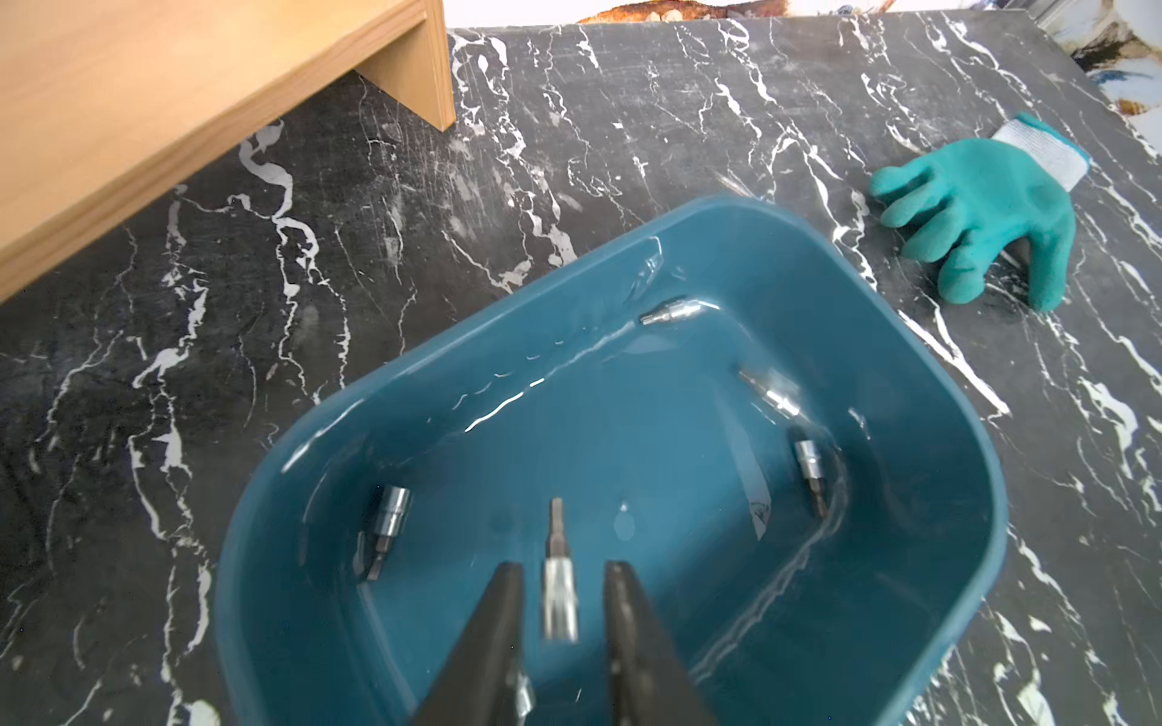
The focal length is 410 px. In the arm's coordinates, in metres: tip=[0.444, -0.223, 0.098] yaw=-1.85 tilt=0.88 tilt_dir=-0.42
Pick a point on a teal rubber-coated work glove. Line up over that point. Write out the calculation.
Teal rubber-coated work glove: pixel (982, 195)
Where the gripper would land: (569, 583)
Gap right in the image ≈ 0.302 m
Gap up in the image ≈ 0.216 m
Image right, in the arm's axes = (cos(yaw), sin(yaw)) = (cos(-1.85), sin(-1.85)) = (-0.276, -0.961)
Image up, in the arm's axes = (-sin(yaw), cos(yaw)) = (0.961, -0.276)
Move = gap right × image right + gap up × image up = 0.302 × (-0.276, -0.961) + 0.216 × (0.961, -0.276) = (0.124, -0.350) m
New position = tip + move = (0.444, -0.223) + (0.124, -0.350) = (0.568, -0.573) m
Length of the move = √(0.124² + (-0.350)²) = 0.371 m
Lined up to begin with (within 0.02 m)? 0.371 ≥ 0.02, so no
